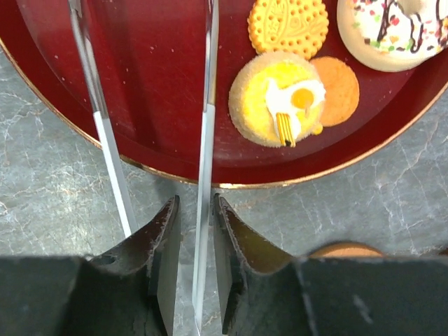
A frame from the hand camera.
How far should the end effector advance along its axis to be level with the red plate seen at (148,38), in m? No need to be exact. 0.10
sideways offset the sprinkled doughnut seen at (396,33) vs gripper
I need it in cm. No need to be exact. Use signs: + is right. +11
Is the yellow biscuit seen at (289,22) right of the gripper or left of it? right
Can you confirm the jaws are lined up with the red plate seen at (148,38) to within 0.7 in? no
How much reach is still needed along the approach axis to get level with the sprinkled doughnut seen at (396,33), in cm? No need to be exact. 8
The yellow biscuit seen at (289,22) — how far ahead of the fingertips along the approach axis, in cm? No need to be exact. 10
